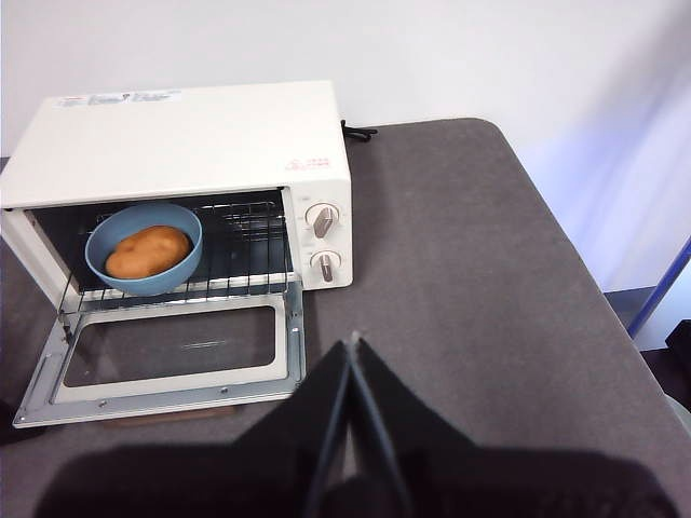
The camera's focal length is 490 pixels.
**Of the oven at (185, 151) and the surface at (464, 442), which lies nearer to the camera?**
The surface at (464, 442).

**Of the surface at (120, 39) and the blue bowl at (144, 256), which lies nearer to the camera?**
The blue bowl at (144, 256).

**Of the surface at (619, 386) and the surface at (644, 90), which lies nearer to the camera?**
The surface at (619, 386).

